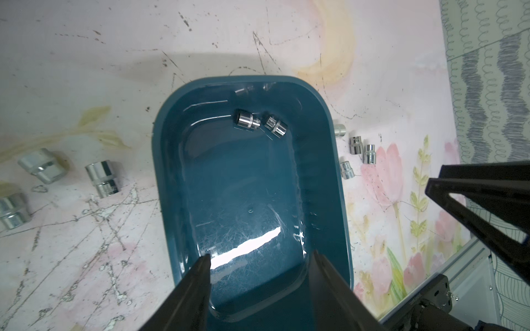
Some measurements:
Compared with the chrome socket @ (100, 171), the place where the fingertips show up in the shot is lower.
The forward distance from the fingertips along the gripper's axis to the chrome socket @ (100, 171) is 3.0 inches.
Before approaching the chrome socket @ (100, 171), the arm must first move 5.4 inches left and 0.3 inches up.
